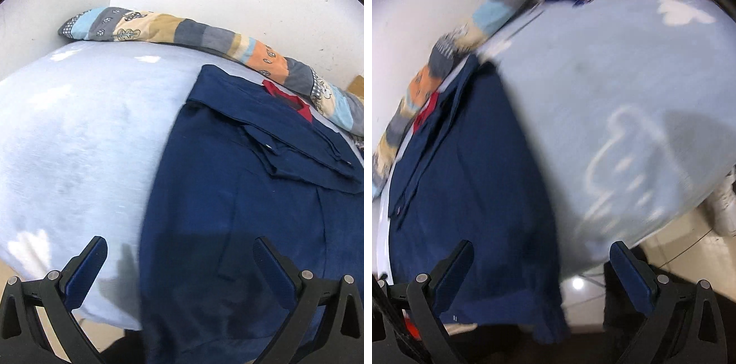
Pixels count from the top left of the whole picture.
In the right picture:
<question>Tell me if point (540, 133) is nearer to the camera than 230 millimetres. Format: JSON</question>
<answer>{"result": true}</answer>
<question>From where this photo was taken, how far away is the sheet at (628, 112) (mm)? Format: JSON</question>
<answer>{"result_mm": 142}</answer>
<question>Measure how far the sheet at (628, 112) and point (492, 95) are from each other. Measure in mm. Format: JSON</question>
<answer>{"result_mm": 200}</answer>
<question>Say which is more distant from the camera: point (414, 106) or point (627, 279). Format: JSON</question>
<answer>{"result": "point (414, 106)"}</answer>
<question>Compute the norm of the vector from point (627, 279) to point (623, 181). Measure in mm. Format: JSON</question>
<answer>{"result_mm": 79}</answer>
